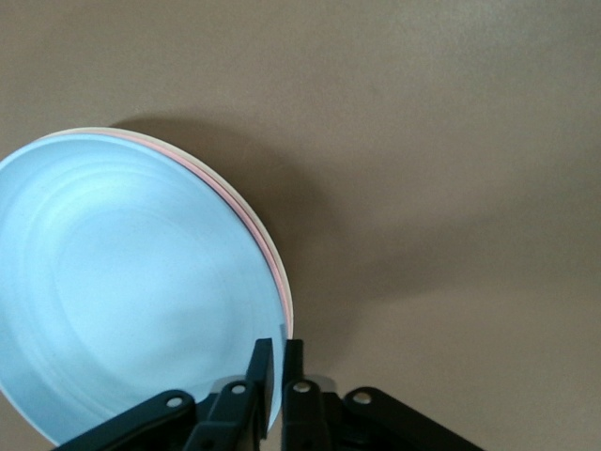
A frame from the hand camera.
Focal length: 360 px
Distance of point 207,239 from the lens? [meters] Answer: 0.190 meters
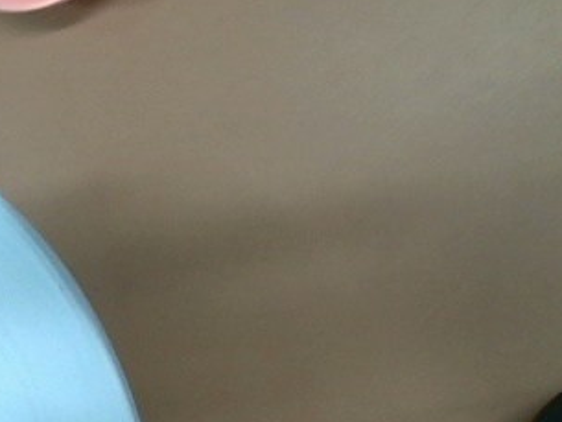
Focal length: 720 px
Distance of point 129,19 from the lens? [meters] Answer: 0.465 meters
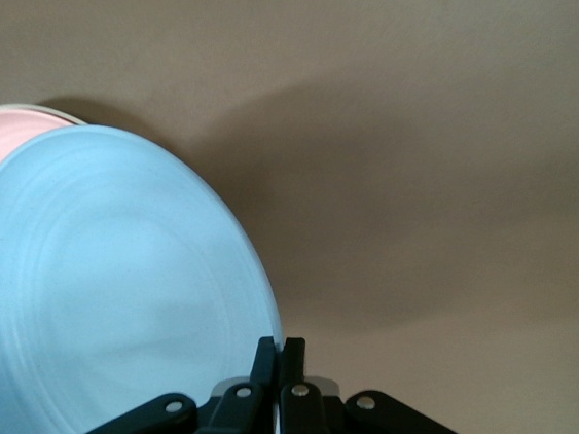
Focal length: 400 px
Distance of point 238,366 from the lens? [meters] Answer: 0.198 meters
